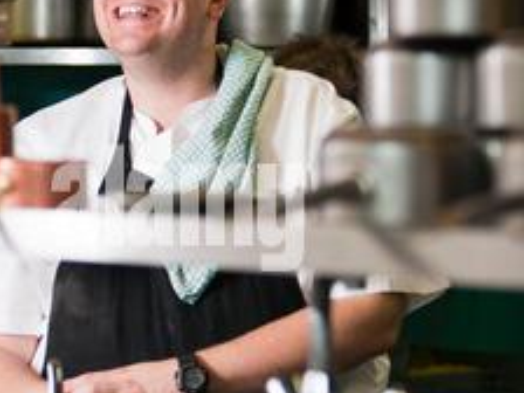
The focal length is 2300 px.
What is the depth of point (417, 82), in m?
1.767
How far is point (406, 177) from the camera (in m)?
1.697
